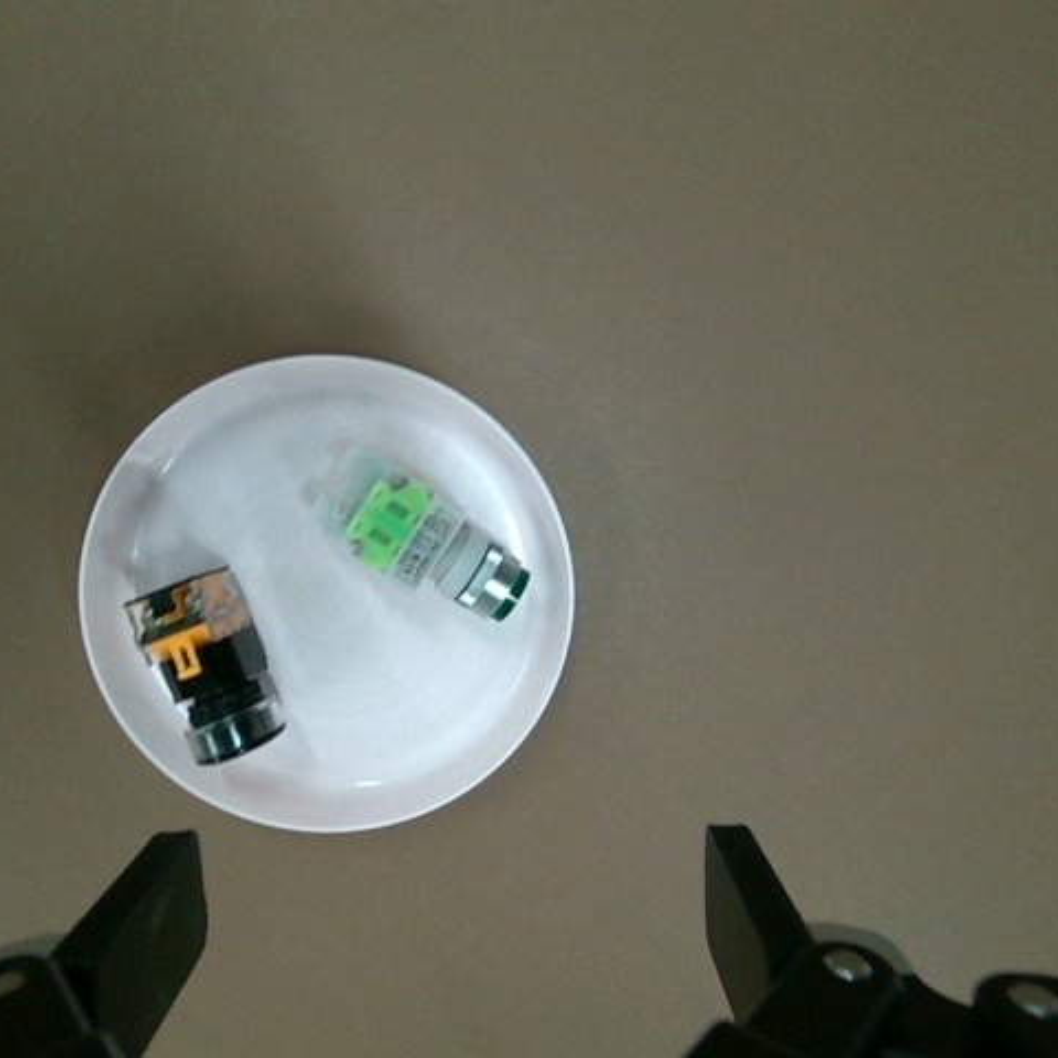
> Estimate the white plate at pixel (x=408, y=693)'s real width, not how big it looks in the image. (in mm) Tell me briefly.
Best guess: 184 mm.
